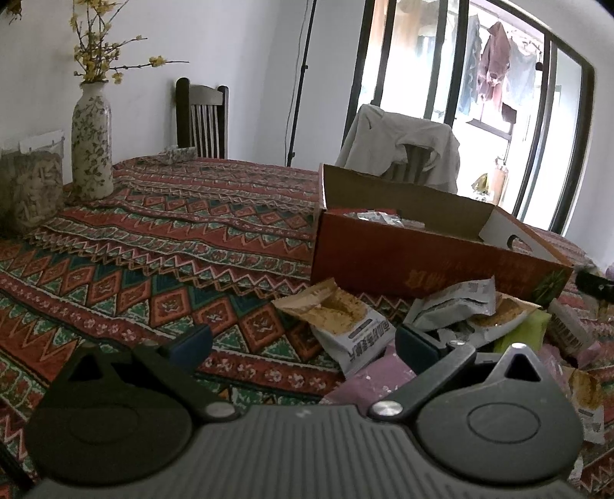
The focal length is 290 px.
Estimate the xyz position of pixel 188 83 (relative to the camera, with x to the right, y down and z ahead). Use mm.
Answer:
(-345, -511, 687)

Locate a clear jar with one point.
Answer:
(31,188)

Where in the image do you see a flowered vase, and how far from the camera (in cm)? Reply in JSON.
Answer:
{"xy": [92, 150], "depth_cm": 32.8}

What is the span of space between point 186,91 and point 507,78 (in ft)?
10.216

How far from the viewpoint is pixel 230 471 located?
0.129ft

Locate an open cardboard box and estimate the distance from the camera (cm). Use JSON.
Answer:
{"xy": [422, 265], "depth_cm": 24.2}

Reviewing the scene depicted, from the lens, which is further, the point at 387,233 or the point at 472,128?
the point at 472,128

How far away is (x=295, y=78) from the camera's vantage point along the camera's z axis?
4.837ft

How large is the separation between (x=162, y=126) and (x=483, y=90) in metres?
3.338

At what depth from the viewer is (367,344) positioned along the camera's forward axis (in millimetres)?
184

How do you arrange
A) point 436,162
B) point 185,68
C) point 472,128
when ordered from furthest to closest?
point 472,128 → point 436,162 → point 185,68

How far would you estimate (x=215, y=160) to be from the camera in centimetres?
67.1

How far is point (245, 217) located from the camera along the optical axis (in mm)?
370

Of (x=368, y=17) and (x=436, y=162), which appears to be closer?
(x=436, y=162)

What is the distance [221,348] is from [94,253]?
0.623 feet

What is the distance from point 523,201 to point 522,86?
140.9 centimetres

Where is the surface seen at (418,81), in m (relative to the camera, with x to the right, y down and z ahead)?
(0.847, -1.308, 1.743)

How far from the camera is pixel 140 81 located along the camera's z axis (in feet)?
1.742

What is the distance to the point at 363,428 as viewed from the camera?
52 mm

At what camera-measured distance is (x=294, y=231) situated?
0.362 meters
